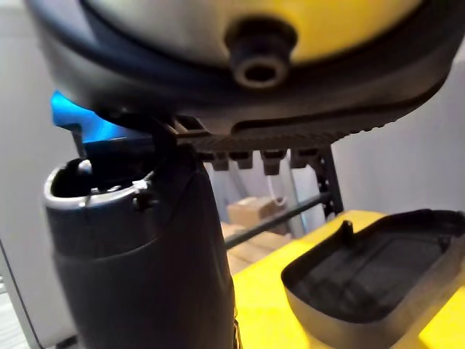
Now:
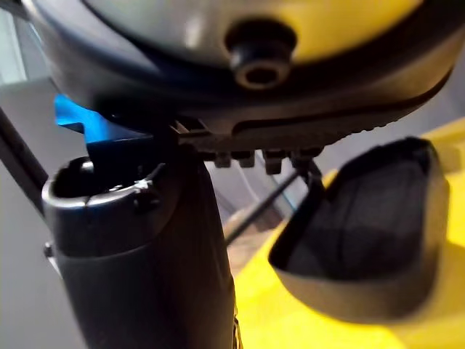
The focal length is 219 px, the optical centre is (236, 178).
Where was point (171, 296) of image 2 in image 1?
on the gripper
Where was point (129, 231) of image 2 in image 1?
on the gripper
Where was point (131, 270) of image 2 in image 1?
on the gripper
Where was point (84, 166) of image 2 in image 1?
on the gripper
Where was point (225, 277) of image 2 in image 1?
on the gripper
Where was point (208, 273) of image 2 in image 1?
on the gripper
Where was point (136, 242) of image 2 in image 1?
on the gripper
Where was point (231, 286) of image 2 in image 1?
on the gripper
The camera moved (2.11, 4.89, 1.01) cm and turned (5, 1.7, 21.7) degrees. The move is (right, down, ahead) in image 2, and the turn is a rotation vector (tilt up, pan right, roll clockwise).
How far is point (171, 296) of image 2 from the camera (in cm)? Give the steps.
Same point in image 1: it moves with the camera, so can't triangulate
Estimated depth ~ 5.7 cm
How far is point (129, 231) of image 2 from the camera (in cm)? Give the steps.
Same point in image 1: it moves with the camera, so can't triangulate
Estimated depth ~ 4.9 cm
